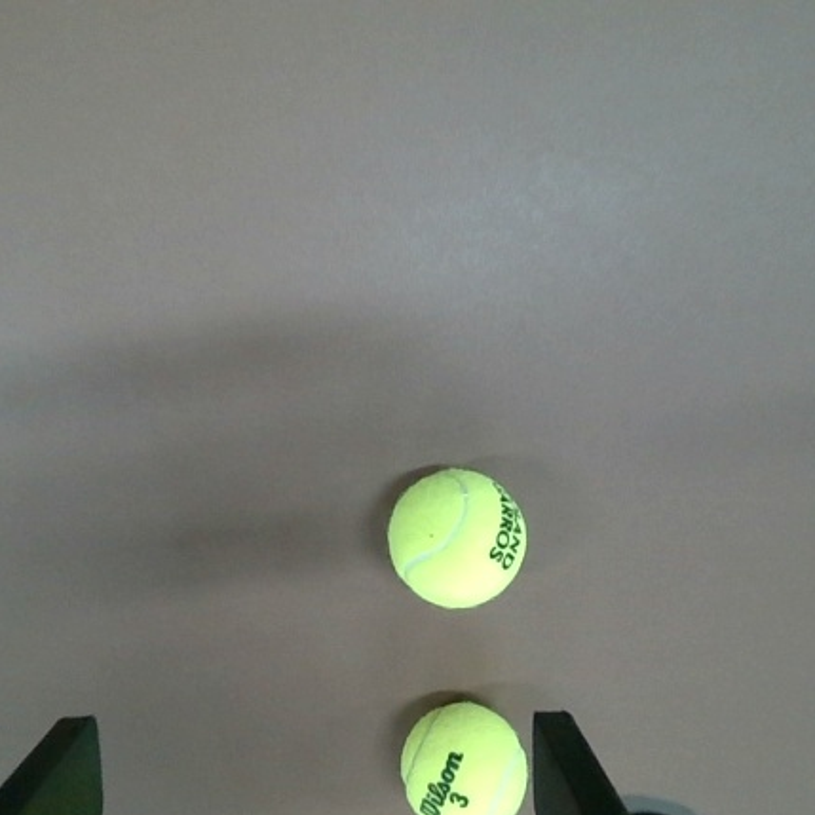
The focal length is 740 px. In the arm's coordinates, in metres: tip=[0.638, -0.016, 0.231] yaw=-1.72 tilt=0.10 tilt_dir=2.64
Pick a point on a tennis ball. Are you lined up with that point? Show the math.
Tennis ball: at (456, 532)
Where the gripper would land: (356, 477)
Offset right in the picture: about 0.048 m
Offset up in the picture: about -0.012 m
Picture right, in the arm's axes = (cos(yaw), sin(yaw)) = (cos(-1.72), sin(-1.72)) = (-0.149, -0.989)
Picture up, in the arm's axes = (-sin(yaw), cos(yaw)) = (0.989, -0.149)
Move = offset right * picture right + offset up * picture up = 0.048 * (-0.149, -0.989) + (-0.012) * (0.989, -0.149) = (-0.019, -0.046) m
Goal = tip + move = (0.638, -0.016) + (-0.019, -0.046) = (0.619, -0.062) m
Distance to move = sqrt((-0.019)^2 + (-0.046)^2) = 0.050 m
Lined up (within 0.02 m)? 0.050 >= 0.02, so no
